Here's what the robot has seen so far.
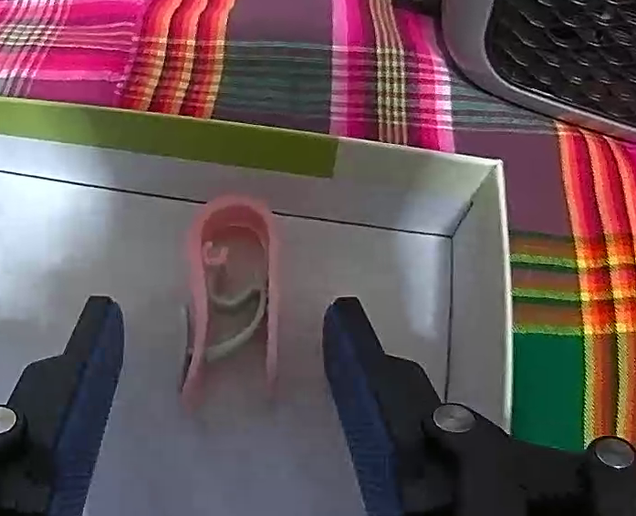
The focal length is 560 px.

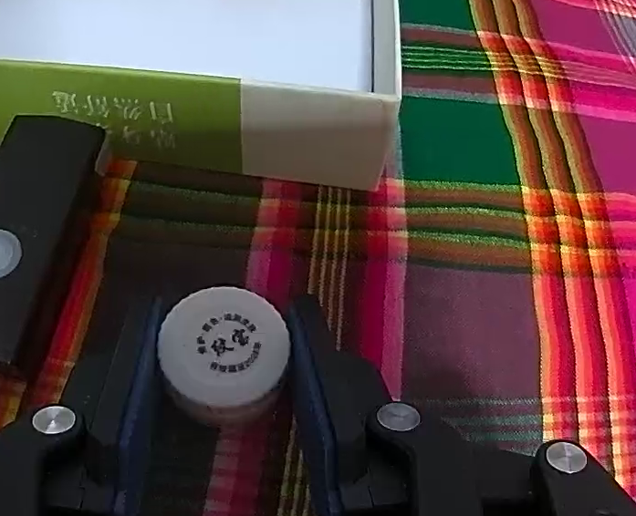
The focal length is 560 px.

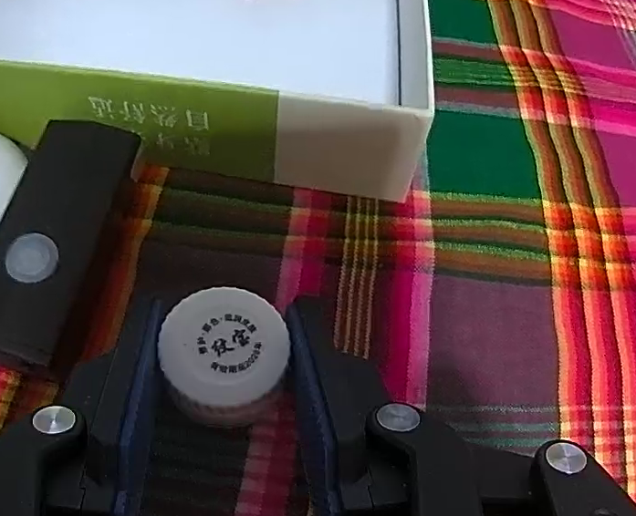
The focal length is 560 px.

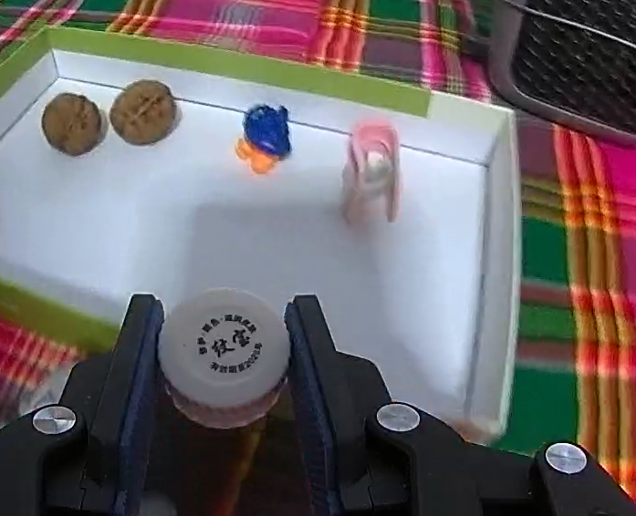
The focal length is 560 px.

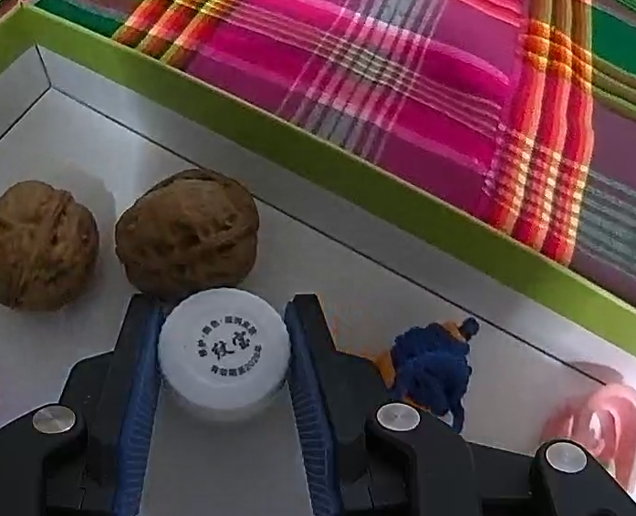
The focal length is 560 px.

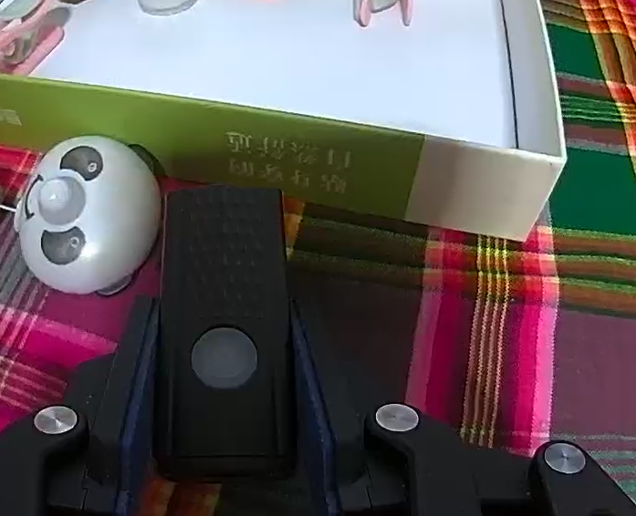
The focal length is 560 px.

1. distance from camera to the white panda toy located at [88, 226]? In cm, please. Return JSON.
{"estimate_cm": 14}
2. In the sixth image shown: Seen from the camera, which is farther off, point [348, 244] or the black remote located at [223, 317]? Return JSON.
{"estimate": "point [348, 244]"}
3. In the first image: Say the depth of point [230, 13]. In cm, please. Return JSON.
{"estimate_cm": 18}
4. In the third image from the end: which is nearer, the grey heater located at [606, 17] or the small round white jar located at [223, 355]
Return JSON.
{"estimate": "small round white jar"}
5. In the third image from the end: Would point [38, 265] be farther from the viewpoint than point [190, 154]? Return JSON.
{"estimate": false}
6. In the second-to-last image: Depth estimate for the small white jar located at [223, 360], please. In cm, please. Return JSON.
{"estimate_cm": 11}
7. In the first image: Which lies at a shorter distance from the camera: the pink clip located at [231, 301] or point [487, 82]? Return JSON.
{"estimate": "pink clip located at [231, 301]"}
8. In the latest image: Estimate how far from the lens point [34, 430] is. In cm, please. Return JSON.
{"estimate_cm": 7}
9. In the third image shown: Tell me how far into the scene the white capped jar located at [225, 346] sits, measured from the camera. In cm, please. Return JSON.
{"estimate_cm": 11}
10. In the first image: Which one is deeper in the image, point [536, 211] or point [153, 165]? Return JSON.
{"estimate": "point [536, 211]"}
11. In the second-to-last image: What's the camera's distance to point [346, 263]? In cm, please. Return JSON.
{"estimate_cm": 14}
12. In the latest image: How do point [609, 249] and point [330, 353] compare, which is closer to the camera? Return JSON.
{"estimate": "point [330, 353]"}
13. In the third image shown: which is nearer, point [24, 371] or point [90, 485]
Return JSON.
{"estimate": "point [90, 485]"}
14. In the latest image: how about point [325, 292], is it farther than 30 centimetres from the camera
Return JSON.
{"estimate": false}
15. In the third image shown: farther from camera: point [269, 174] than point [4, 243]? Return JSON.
{"estimate": true}
